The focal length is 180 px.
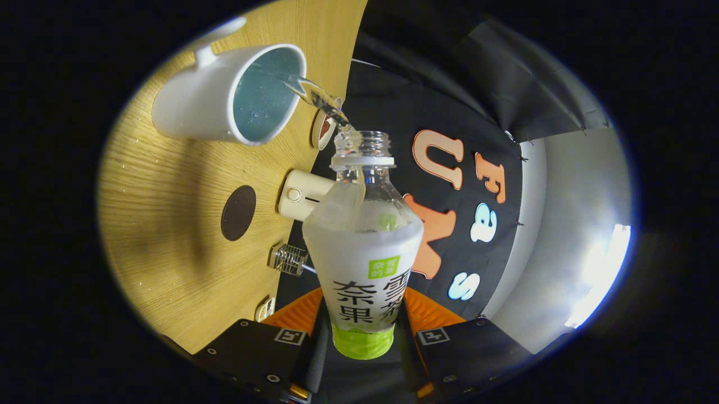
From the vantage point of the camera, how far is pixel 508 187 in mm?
966

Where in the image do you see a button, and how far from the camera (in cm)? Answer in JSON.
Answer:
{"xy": [294, 194], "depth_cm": 38.6}

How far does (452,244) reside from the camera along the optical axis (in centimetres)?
79.0

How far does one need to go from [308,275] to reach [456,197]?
0.761 m

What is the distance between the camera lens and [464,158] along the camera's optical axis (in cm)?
83.4

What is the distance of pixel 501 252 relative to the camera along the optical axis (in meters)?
0.943

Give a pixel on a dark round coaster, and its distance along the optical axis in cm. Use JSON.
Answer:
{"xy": [239, 212], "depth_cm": 22.8}

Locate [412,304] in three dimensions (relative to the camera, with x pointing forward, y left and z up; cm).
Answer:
(10.2, -3.1, -7.1)

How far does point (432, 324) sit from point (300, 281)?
683 mm

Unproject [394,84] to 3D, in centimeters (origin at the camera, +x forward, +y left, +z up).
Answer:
(74.7, -15.9, 75.5)

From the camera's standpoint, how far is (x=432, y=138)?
788mm

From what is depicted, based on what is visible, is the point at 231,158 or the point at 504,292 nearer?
the point at 231,158

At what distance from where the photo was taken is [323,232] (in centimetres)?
7.5

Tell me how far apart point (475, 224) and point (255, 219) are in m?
0.953

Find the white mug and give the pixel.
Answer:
(224, 96)

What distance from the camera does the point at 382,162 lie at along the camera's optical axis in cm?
8.1

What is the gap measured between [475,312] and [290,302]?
45.75 inches

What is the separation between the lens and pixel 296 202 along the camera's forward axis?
39.1 centimetres

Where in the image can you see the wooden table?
[163,225]

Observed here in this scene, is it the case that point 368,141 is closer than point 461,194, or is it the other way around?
point 368,141

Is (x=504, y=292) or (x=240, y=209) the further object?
(x=504, y=292)

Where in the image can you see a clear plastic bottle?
[362, 247]
